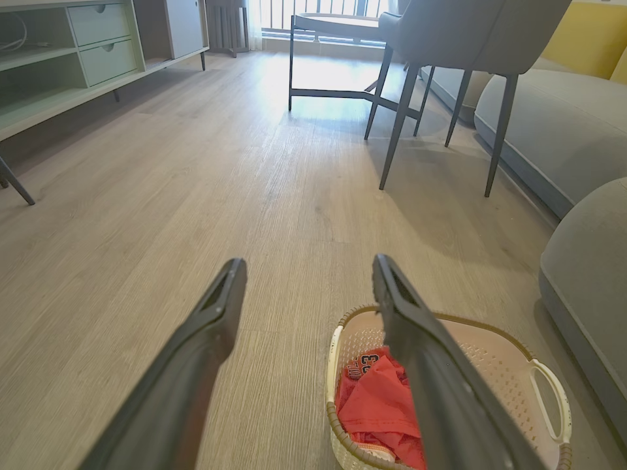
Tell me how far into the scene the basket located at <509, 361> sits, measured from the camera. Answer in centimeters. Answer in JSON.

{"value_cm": 49.0}

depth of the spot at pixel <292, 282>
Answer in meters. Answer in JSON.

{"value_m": 0.767}

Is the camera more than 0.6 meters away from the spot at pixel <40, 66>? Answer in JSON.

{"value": true}

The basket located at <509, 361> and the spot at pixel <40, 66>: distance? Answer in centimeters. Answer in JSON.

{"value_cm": 181.3}

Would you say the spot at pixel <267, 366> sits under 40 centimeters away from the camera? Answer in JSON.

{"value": false}

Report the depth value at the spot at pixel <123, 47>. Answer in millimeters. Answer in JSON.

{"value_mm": 1419}

